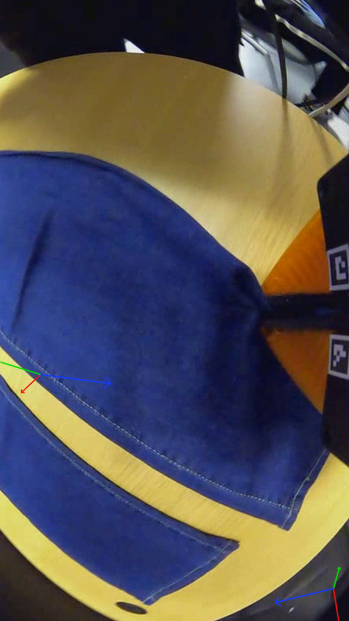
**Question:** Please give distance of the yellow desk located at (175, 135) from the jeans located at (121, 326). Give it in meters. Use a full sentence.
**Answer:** Taking depth into account, the yellow desk located at (175, 135) and the jeans located at (121, 326) are 0.15 m apart.

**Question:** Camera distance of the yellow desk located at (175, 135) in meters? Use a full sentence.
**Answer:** The estimated depth of the yellow desk located at (175, 135) from the camera is 0.16 m.

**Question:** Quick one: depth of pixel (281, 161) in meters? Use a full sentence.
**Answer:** In this image, the depth of pixel (281, 161) is roughly 0.15 m.

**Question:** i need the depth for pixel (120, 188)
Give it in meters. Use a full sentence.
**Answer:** Measured from the camera, pixel (120, 188) is 0.17 m away.

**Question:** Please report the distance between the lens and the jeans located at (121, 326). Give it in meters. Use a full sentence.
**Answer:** From the viewpoint of this photo, the jeans located at (121, 326) is 0.17 m away.

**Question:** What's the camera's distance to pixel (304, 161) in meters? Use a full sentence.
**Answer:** Relative to the camera, pixel (304, 161) sits at a depth of 0.14 m.

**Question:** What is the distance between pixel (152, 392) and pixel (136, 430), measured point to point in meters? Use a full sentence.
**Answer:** The segment joining pixel (152, 392) and pixel (136, 430) has a length of 0.03 m.

